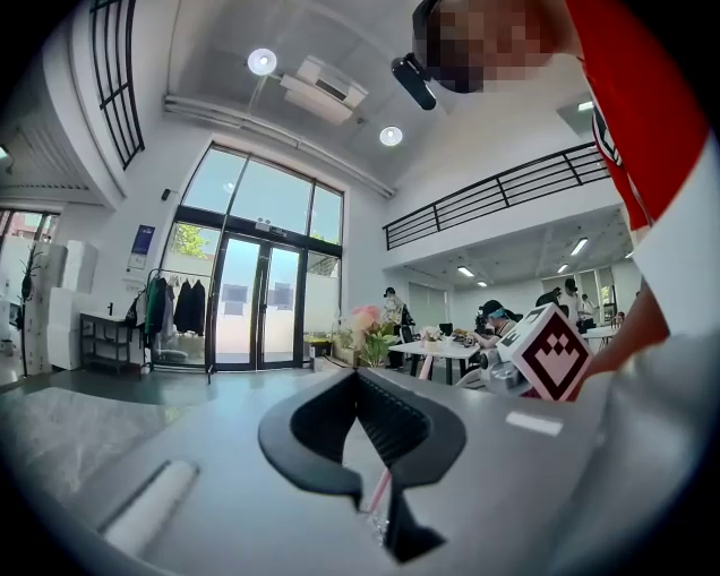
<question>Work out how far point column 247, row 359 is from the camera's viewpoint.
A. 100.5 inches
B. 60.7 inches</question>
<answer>A. 100.5 inches</answer>
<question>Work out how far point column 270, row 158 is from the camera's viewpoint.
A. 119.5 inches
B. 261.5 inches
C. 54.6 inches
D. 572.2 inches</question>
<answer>A. 119.5 inches</answer>
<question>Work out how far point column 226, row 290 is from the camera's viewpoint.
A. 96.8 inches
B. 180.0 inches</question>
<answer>A. 96.8 inches</answer>
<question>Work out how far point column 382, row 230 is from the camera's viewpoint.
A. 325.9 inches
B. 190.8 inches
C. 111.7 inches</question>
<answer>B. 190.8 inches</answer>
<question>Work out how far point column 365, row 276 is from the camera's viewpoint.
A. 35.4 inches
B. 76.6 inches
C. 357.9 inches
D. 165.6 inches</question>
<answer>D. 165.6 inches</answer>
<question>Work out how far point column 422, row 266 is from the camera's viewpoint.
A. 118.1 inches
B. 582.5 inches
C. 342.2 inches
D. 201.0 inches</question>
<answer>D. 201.0 inches</answer>
